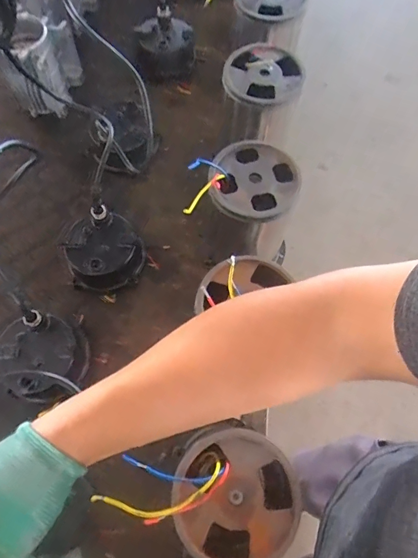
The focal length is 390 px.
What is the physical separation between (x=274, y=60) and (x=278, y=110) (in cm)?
7.3

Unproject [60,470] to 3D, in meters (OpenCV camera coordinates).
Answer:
(-0.105, 0.135, 0.274)

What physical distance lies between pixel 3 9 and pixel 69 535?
59.9cm

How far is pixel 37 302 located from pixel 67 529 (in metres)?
0.310

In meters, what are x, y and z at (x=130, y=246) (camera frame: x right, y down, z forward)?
(-0.121, -0.050, 0.602)

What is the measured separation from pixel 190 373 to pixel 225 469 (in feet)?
0.438

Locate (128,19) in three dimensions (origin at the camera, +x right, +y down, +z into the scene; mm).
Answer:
(-208, -671, 1004)

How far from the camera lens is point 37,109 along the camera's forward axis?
2.445ft

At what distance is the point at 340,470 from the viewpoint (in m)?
0.549

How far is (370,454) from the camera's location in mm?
516

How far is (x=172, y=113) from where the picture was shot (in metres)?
0.774

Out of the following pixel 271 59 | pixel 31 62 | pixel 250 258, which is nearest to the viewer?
pixel 250 258

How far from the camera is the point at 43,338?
533mm

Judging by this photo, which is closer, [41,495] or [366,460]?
[41,495]

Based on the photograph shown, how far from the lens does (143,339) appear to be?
59.7 cm

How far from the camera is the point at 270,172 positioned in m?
0.505

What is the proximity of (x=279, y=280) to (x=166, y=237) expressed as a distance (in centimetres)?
28.5

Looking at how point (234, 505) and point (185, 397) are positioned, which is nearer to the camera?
point (185, 397)

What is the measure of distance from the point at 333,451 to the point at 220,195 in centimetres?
42.4

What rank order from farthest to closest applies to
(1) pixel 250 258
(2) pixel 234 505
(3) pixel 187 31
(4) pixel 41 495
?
(3) pixel 187 31 > (1) pixel 250 258 > (2) pixel 234 505 > (4) pixel 41 495

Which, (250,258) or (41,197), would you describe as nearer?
(250,258)

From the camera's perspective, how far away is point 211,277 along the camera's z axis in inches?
17.16

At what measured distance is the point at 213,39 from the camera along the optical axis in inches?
34.83
